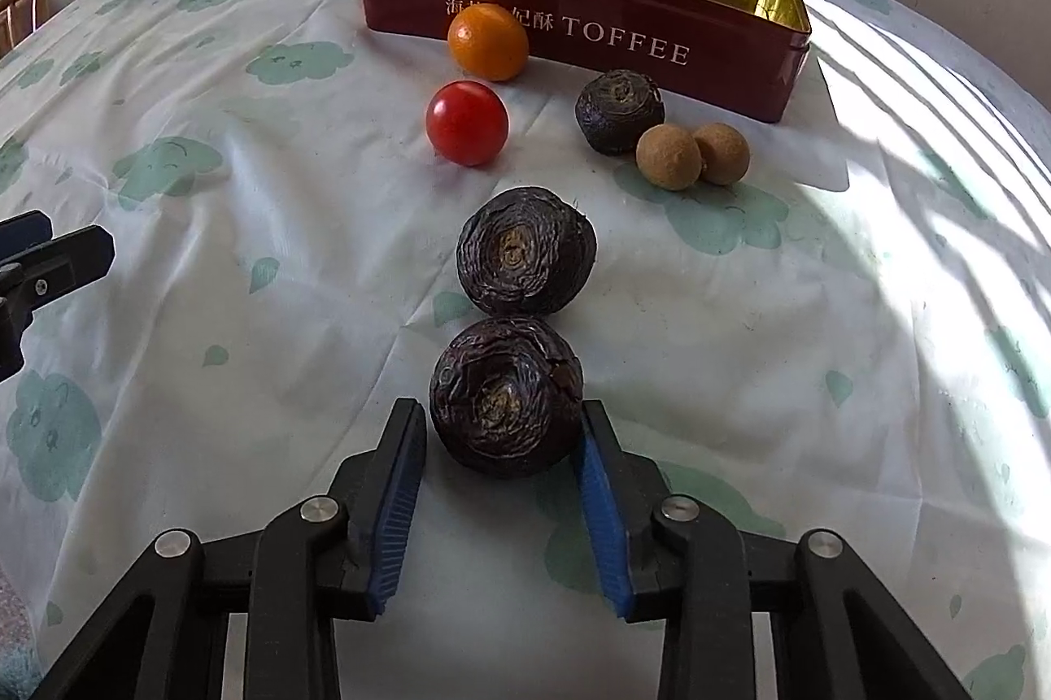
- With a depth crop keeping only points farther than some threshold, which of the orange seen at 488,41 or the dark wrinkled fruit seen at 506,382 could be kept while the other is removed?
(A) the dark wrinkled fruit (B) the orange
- B
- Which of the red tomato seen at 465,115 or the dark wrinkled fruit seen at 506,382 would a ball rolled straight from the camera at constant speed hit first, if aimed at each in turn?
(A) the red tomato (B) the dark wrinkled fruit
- B
